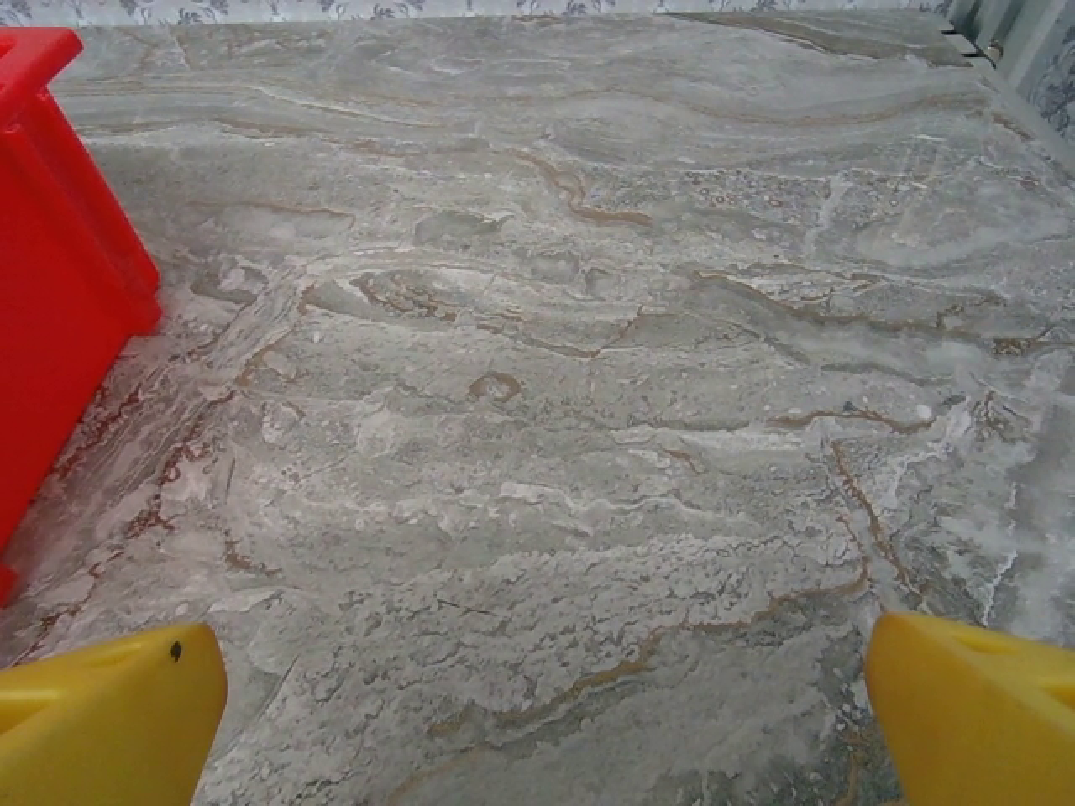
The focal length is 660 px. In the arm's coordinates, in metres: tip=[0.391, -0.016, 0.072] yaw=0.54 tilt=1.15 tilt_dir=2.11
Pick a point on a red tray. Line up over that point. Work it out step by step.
Red tray: pixel (79, 277)
Going straight down, the gripper lands at: (548, 748)
Offset right in the picture ≈ -0.121 m
Offset up in the picture ≈ 0.105 m
Picture right, in the arm's axes = (cos(yaw), sin(yaw)) = (cos(0.54), sin(0.54)) = (0.858, 0.514)
Picture up, in the arm's axes = (-sin(yaw), cos(yaw)) = (-0.514, 0.858)
Move = offset right × picture right + offset up × picture up = -0.121 × (0.858, 0.514) + 0.105 × (-0.514, 0.858) = (-0.158, 0.028) m
Goal = tip + move = (0.391, -0.016) + (-0.158, 0.028) = (0.233, 0.012) m
Distance to move = √((-0.158)² + 0.028²) = 0.160 m
Lined up to begin with (within 0.02 m)? 0.160 ≥ 0.02, so no
